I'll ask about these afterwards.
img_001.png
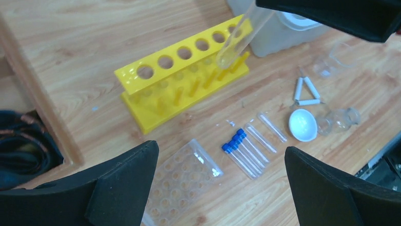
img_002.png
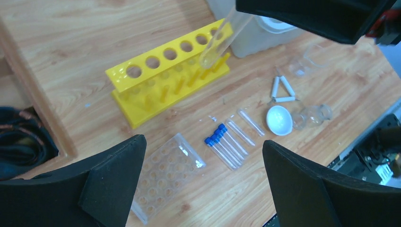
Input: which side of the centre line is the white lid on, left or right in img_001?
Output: Right
